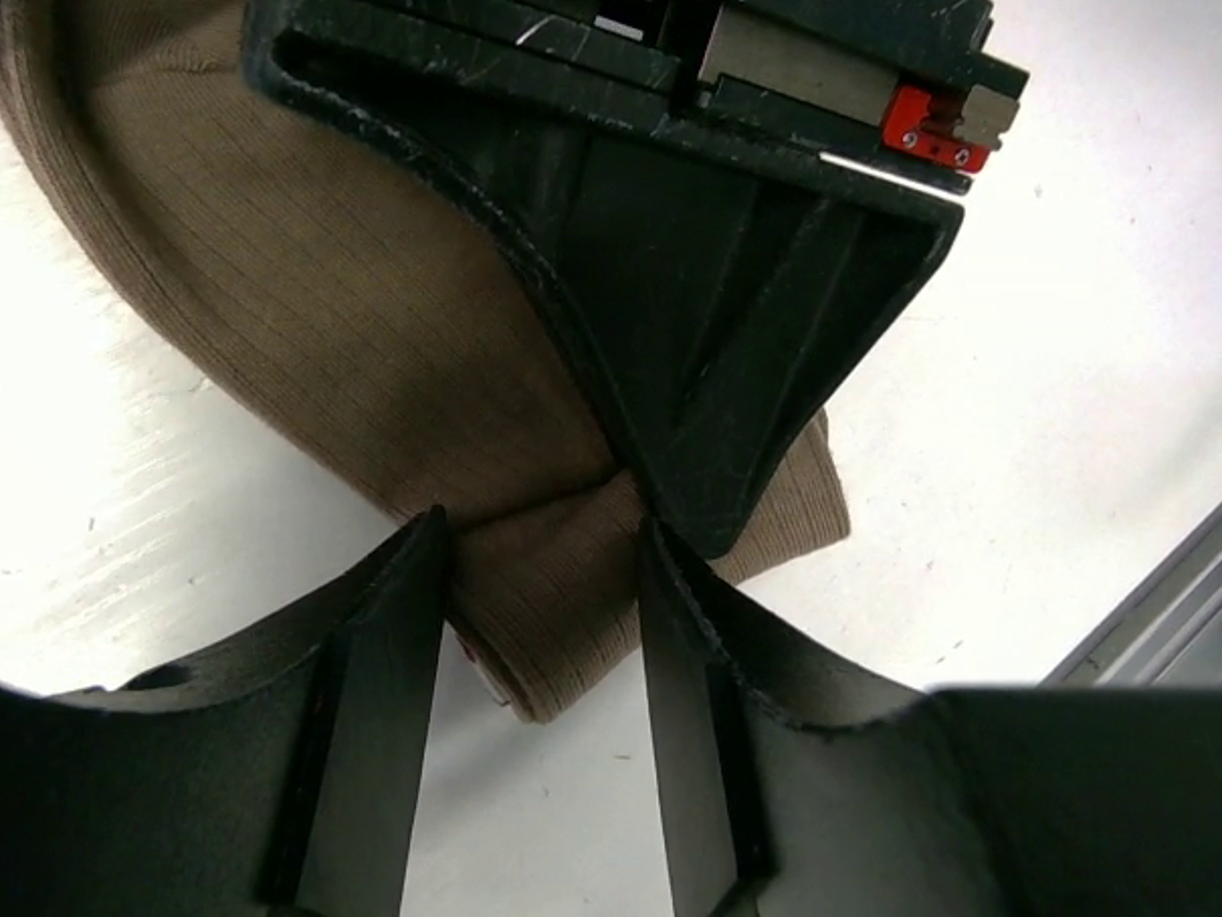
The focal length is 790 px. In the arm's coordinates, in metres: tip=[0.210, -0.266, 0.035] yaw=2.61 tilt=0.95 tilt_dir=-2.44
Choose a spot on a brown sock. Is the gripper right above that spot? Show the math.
Brown sock: at (340, 299)
Where the gripper would land: (523, 525)
Error right in the image ~ -0.034 m
Error up in the image ~ 0.044 m
Image right, in the arm's axes = (cos(yaw), sin(yaw)) = (cos(2.61), sin(2.61)) = (-0.862, 0.507)
Image up, in the arm's axes = (-sin(yaw), cos(yaw)) = (-0.507, -0.862)
Move = error right * image right + error up * image up = -0.034 * (-0.862, 0.507) + 0.044 * (-0.507, -0.862) = (0.007, -0.055) m
Target = tip + move = (0.210, -0.266) + (0.007, -0.055) = (0.217, -0.321) m
Length of the move = sqrt(0.007**2 + (-0.055)**2) = 0.055 m
Lined up (within 0.02 m)? 0.055 >= 0.02, so no
